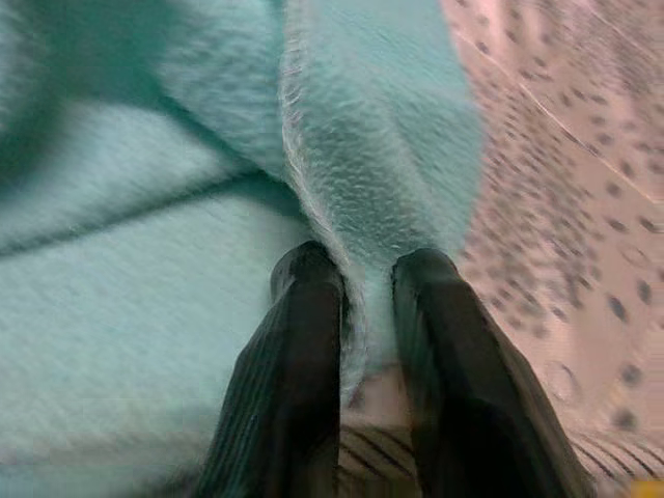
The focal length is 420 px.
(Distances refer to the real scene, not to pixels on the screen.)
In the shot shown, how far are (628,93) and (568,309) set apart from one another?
0.13 m

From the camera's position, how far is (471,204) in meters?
0.14

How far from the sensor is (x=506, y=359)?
6.5 cm

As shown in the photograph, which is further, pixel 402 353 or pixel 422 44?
pixel 422 44

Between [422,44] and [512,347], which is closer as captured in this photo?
[512,347]

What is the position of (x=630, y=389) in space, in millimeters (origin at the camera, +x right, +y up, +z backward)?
(80, -39, -114)

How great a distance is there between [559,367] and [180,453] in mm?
94

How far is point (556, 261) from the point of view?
0.13m

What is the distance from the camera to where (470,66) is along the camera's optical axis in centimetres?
16.7

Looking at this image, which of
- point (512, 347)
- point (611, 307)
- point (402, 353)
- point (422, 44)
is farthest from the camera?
point (422, 44)

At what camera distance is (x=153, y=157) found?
0.293 feet

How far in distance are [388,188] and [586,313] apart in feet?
0.24

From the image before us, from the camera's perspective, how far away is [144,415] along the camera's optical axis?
74 millimetres

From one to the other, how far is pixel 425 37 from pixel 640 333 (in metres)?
0.12

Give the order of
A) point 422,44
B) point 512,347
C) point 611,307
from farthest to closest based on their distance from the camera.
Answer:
point 422,44, point 611,307, point 512,347

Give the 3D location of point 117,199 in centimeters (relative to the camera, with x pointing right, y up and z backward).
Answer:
(-4.3, 0.9, -8.5)

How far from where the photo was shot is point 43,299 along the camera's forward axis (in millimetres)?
78

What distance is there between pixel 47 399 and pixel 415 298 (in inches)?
2.58

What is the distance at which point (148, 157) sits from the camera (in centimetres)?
8.9

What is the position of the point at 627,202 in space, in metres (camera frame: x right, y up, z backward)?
(0.108, 0.016, -0.155)

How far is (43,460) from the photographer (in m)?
0.07

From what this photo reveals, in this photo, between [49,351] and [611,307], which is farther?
[611,307]
